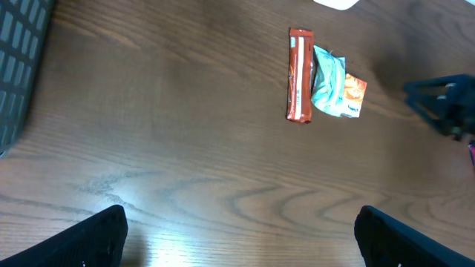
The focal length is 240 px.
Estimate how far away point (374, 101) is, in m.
0.52
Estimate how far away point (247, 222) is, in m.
0.43
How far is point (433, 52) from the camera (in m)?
0.58
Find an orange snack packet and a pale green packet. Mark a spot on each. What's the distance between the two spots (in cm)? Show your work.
Orange snack packet: pixel (299, 104), depth ≈ 44.6 cm
Pale green packet: pixel (329, 86), depth ≈ 44.7 cm
Difference across the image ≈ 6.6 cm
Depth difference = 44.7 - 44.6 = 0.1 cm
Distance = √(difference across the image² + depth difference²) = √(6.6² + 0.1²) = 6.6 cm
